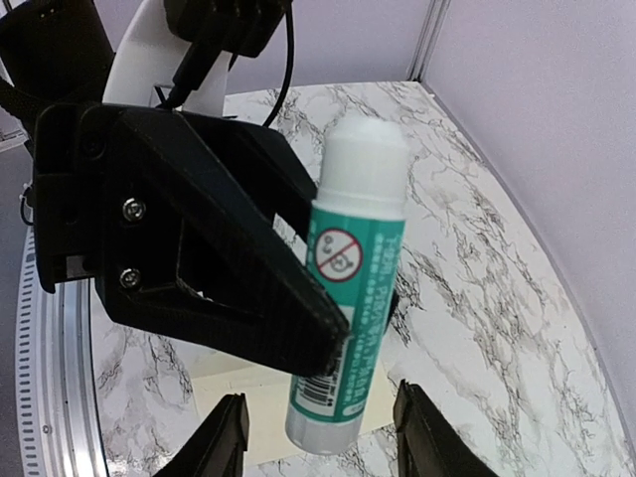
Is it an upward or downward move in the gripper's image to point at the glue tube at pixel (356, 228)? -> Up.
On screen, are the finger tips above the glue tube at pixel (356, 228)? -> No.
